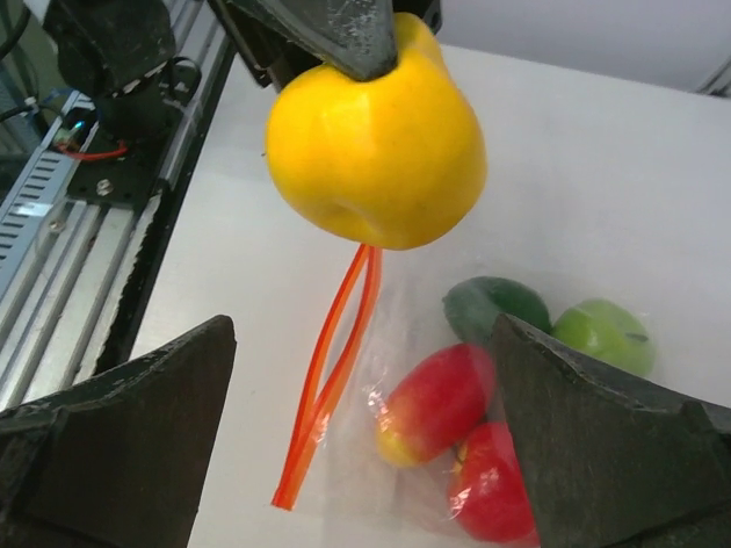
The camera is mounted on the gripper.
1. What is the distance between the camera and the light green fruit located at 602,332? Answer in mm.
355
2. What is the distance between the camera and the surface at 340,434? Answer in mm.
350
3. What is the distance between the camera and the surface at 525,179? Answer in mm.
512
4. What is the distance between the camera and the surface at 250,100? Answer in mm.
513
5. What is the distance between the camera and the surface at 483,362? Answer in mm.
344
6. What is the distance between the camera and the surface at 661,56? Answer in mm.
674
